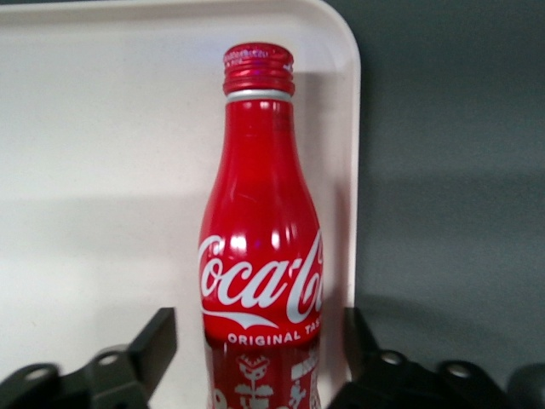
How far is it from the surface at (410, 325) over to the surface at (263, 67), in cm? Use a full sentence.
The distance separating the surface at (410, 325) and the surface at (263, 67) is roughly 14.3 cm.
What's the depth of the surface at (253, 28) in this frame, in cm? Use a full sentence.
The depth of the surface at (253, 28) is 16.0 cm.
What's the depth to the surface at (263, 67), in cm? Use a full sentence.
The camera depth at the surface at (263, 67) is 12.4 cm.
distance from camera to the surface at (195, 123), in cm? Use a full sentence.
The camera sees the surface at (195, 123) at a depth of 16.8 cm.
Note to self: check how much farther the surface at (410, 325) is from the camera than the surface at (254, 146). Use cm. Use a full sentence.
Compared with the surface at (254, 146), the surface at (410, 325) is farther from the lens by 4.3 cm.
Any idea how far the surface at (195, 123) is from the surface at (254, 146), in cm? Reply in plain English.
Straight-line distance, the surface at (195, 123) to the surface at (254, 146): 5.7 cm.
